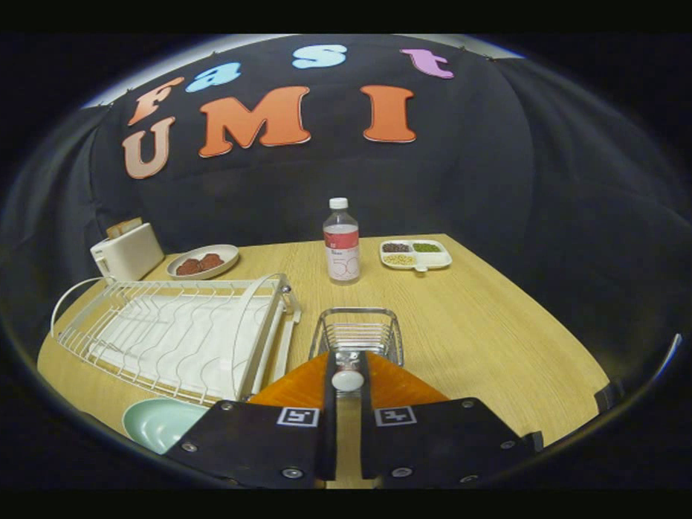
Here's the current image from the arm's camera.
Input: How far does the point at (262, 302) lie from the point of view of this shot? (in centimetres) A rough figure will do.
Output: 39 centimetres
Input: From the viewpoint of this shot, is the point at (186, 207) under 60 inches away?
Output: yes
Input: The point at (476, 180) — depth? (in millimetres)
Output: 631 millimetres
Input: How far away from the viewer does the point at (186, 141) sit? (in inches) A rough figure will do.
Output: 21 inches
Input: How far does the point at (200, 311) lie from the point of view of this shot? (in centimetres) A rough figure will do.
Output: 37 centimetres
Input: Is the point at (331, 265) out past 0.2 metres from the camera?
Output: yes
